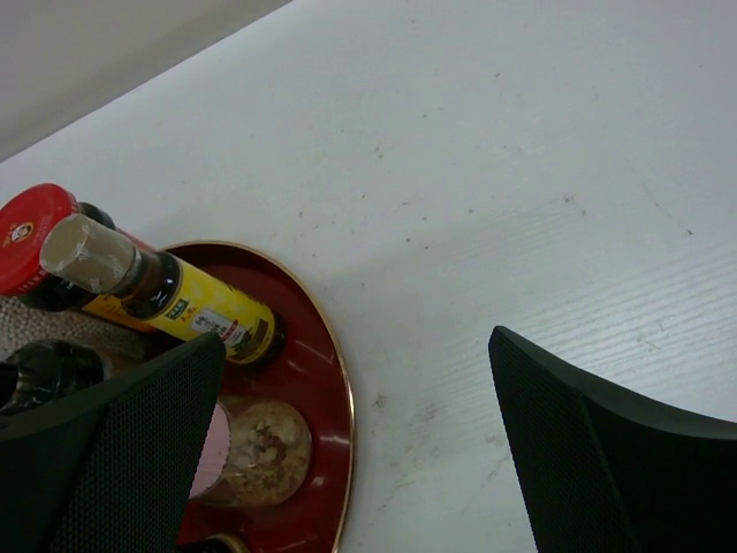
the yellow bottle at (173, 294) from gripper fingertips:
0.123 m
